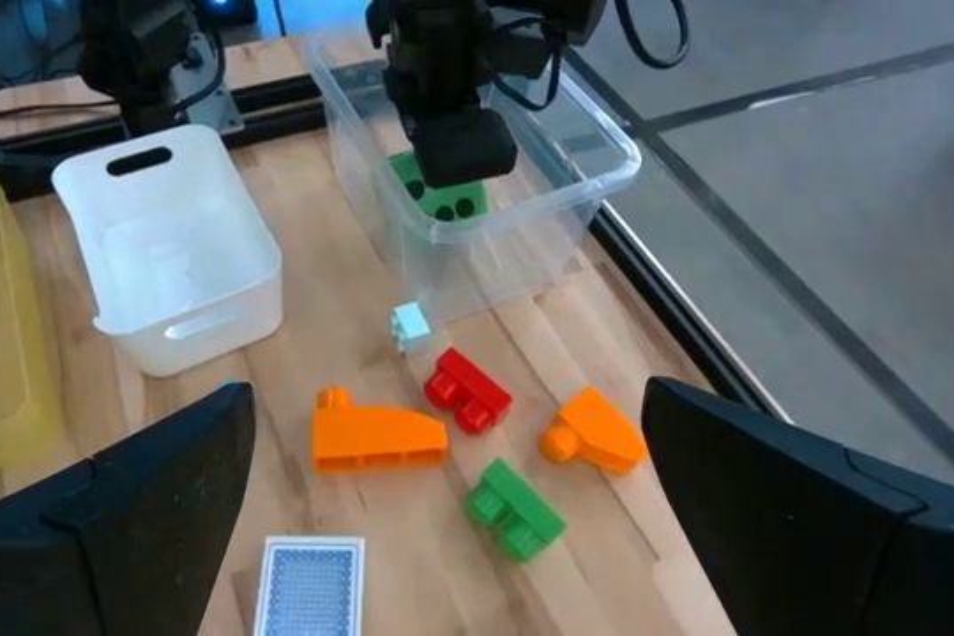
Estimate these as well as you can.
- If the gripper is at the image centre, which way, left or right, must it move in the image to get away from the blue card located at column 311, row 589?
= right
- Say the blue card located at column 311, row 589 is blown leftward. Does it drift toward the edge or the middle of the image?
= the edge
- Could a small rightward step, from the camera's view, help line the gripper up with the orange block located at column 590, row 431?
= yes
